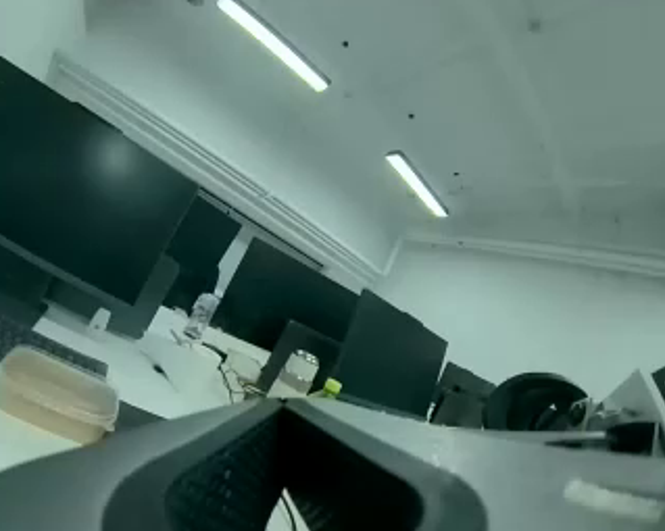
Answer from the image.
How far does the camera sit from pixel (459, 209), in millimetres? 4072
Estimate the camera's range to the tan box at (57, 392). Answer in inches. 13.2
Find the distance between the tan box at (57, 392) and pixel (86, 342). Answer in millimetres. 255
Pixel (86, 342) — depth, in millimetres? 548
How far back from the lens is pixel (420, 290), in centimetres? 414.2
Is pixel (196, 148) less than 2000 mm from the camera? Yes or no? no
